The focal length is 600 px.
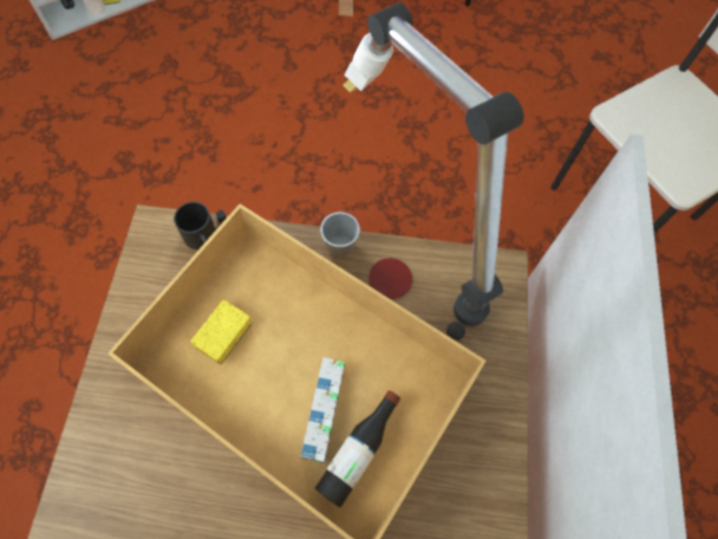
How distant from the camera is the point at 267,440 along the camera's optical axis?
1.21 metres

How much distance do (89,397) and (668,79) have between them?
2.02 metres

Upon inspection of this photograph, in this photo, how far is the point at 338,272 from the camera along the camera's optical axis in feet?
4.08

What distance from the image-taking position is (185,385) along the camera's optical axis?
4.091 feet

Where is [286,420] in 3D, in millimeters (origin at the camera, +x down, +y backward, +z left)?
(301, -1226, 146)

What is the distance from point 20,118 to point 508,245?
2077 millimetres

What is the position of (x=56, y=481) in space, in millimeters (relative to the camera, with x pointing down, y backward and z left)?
(408, -1169, 584)

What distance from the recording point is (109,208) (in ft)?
7.63

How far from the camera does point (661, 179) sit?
1898 millimetres

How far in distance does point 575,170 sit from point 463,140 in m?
0.46

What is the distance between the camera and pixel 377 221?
7.653 ft

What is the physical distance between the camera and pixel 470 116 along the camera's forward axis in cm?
86.8

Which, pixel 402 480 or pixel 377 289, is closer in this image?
pixel 402 480

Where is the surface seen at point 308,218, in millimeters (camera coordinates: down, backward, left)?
(-199, -2331, 195)

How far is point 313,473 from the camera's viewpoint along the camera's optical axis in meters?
1.19

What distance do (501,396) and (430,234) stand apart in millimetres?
1126

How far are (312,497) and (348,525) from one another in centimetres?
8.5

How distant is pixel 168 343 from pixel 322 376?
34.2 cm

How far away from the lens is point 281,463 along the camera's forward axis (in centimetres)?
119.3
